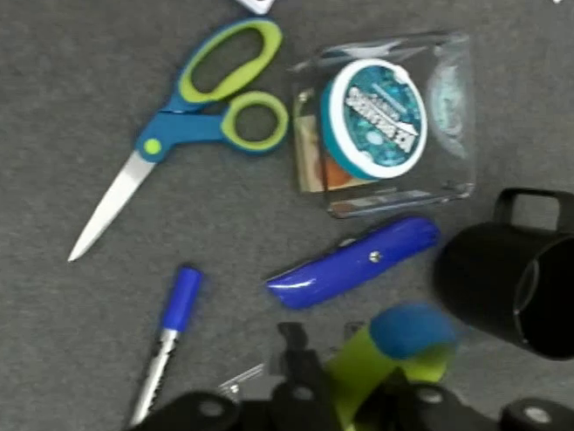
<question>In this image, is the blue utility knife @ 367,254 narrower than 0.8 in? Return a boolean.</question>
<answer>false</answer>
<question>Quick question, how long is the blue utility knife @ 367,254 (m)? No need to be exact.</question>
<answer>0.13 m</answer>
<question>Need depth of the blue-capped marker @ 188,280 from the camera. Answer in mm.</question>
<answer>443 mm</answer>
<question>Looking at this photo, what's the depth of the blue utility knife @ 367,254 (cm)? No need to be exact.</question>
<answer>47 cm</answer>
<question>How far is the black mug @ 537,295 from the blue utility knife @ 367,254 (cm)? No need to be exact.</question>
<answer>14 cm</answer>
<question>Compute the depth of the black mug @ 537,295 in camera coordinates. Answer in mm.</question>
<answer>483 mm</answer>
